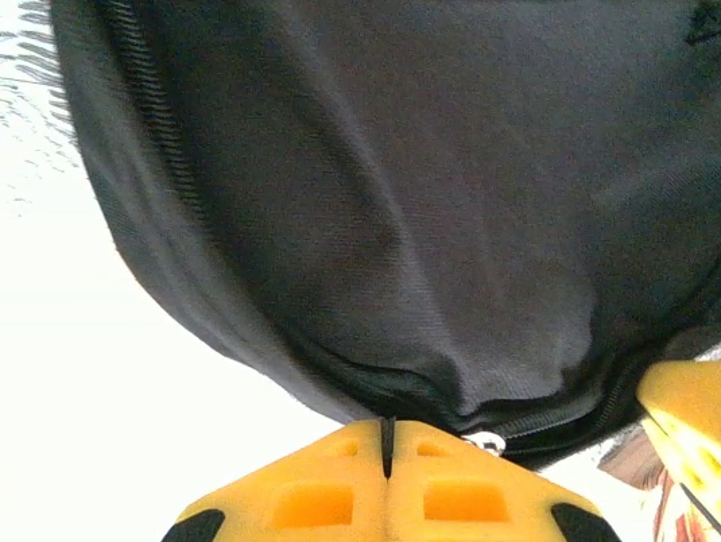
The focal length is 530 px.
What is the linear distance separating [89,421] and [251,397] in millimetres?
61

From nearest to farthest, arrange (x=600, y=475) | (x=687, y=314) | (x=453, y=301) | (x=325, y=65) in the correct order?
(x=325, y=65) < (x=453, y=301) < (x=687, y=314) < (x=600, y=475)

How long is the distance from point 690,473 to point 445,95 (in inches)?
6.57

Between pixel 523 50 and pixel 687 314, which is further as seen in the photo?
pixel 687 314

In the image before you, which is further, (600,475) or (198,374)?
(600,475)

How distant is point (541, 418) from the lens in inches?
9.05

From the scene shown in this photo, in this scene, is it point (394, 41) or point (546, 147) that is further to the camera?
point (546, 147)

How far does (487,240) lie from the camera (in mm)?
232

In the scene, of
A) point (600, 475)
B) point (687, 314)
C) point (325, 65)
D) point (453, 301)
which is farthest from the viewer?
point (600, 475)

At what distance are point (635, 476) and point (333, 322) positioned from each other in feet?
0.709

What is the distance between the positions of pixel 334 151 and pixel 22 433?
154mm

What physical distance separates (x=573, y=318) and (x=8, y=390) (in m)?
0.236

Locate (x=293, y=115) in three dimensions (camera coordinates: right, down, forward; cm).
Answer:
(-2.5, -5.9, 19.9)

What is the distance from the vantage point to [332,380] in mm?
198

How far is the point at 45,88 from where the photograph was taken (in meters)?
0.190

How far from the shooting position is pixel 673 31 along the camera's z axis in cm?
25.9

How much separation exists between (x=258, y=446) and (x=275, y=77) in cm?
15.2

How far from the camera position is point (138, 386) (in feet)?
0.683

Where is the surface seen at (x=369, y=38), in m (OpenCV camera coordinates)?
(0.004, -0.093, 0.206)

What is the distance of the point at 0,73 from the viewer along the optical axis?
18.4cm

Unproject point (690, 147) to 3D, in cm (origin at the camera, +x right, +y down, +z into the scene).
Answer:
(17.4, -6.5, 26.8)

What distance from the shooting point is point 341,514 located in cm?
7.5

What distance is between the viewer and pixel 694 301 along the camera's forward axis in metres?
0.272
